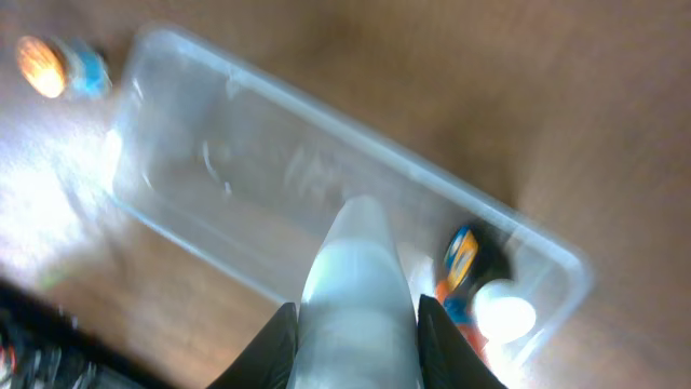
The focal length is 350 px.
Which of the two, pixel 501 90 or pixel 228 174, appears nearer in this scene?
pixel 501 90

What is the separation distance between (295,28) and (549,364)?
0.387 meters

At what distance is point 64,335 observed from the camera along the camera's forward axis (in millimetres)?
427

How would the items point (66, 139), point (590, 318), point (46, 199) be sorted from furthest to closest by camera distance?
1. point (46, 199)
2. point (66, 139)
3. point (590, 318)

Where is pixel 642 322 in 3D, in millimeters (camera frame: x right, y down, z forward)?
(265, 114, 306)

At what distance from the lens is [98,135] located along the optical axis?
1.171 feet

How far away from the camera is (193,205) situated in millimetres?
357

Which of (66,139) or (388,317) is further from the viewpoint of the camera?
(66,139)

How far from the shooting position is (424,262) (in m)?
0.328

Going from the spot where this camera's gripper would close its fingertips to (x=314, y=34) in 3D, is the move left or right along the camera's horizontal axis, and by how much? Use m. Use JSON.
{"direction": "left", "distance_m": 0.023}

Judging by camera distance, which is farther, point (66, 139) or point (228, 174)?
point (66, 139)

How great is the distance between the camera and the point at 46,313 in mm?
434

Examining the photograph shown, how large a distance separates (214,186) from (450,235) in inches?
9.11

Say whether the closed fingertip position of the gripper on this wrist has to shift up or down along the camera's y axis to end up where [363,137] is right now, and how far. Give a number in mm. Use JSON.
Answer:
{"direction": "up", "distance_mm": 84}

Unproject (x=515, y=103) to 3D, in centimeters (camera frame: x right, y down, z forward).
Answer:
(14.0, -7.3, 28.1)

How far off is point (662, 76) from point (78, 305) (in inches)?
24.53

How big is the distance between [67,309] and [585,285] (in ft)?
1.863

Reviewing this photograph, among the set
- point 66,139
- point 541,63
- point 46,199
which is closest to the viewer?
point 541,63

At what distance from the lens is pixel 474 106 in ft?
0.943

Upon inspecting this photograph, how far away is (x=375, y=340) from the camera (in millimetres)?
76

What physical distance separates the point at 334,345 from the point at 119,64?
1.213 ft

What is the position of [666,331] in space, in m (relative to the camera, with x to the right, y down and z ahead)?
(0.283, 0.121, 0.304)

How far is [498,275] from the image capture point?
8.99 inches

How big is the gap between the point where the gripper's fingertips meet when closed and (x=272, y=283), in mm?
284

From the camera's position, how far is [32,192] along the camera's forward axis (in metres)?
0.390

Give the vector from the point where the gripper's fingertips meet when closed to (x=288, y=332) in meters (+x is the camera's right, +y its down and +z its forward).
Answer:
(-0.012, -0.003, -0.015)

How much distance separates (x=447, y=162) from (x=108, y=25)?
33.8 centimetres
